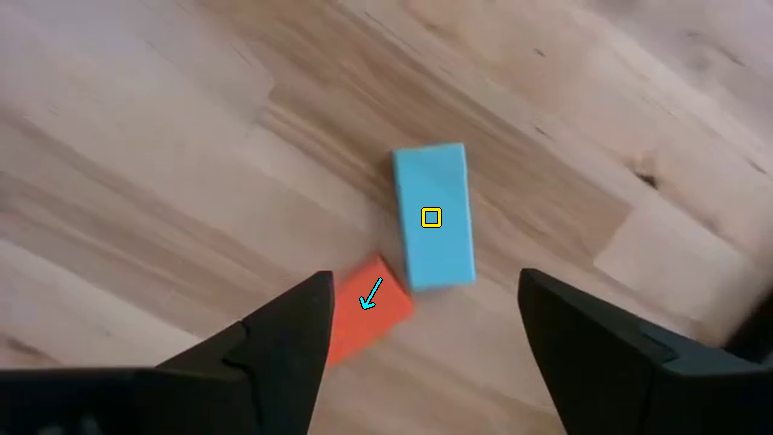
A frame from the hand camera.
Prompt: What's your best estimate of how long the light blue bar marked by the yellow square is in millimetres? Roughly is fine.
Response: 61

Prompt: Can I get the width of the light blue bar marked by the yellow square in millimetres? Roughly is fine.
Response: 30

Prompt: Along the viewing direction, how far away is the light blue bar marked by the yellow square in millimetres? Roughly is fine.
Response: 170

